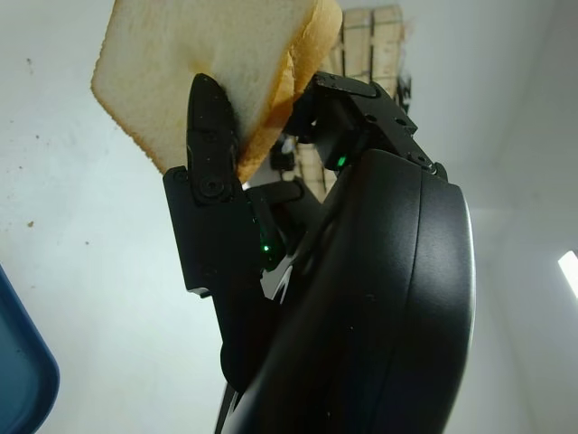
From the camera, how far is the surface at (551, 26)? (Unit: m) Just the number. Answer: 2.5
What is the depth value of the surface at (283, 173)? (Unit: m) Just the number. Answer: 3.7
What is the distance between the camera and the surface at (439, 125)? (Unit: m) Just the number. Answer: 3.3
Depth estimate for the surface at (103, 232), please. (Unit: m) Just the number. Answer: 0.3
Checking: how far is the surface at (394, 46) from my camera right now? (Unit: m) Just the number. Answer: 2.6
